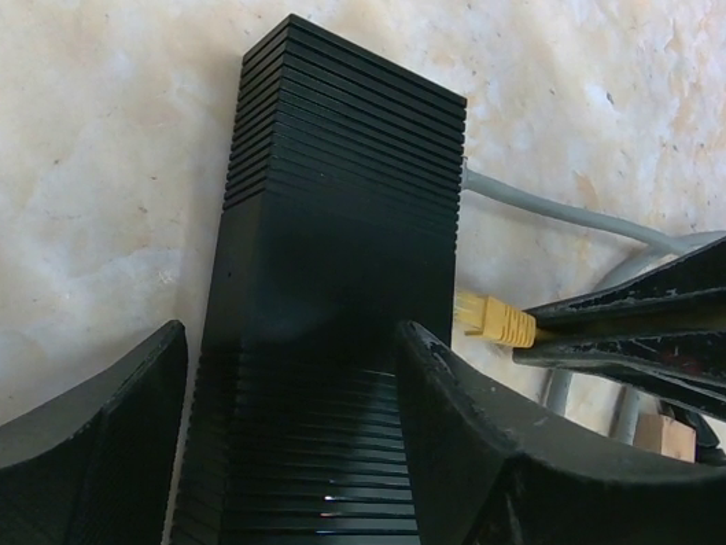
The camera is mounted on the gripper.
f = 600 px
As seen in the photo, from the gripper the yellow plug is off to the right.
Vertical direction in the photo, the yellow plug to the ribbed black switch box located at [339, 218]: up.
Horizontal side of the ribbed black switch box located at [339, 218] where the fingertips appear: left
